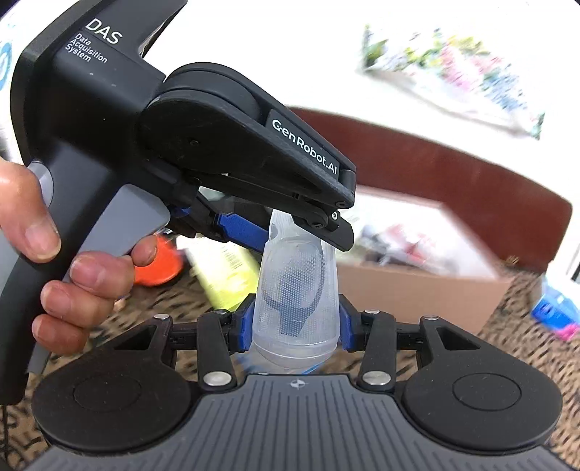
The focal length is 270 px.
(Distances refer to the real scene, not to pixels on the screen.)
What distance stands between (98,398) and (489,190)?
2.176 ft

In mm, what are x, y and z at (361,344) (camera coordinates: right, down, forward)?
(24, 41, 94)

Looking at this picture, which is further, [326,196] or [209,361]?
[326,196]

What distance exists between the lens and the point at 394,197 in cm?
50.7

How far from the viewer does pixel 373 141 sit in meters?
0.481

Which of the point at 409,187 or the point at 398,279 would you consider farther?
the point at 409,187

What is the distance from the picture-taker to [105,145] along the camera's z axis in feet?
0.253

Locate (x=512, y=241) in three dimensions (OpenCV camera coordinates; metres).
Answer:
(0.547, 0.018, 0.531)

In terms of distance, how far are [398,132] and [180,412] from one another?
529mm

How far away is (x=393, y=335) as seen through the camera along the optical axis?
0.078m

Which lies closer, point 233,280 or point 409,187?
point 233,280

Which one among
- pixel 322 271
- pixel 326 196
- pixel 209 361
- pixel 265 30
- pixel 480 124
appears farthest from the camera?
pixel 480 124

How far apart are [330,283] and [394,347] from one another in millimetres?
59

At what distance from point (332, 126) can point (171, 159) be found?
17.08 inches

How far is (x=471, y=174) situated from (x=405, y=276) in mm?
371

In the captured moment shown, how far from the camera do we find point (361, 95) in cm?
46.0

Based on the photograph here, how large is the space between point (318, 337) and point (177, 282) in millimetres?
318

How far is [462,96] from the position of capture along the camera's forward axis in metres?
0.408

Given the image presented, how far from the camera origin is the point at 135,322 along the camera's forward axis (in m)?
0.284

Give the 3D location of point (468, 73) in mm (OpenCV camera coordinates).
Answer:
(325, -308, 372)

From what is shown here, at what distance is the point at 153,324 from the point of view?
3.10 inches

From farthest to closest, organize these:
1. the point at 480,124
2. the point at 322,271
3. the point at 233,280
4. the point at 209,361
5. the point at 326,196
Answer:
the point at 480,124, the point at 233,280, the point at 322,271, the point at 326,196, the point at 209,361

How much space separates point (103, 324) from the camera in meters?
0.263
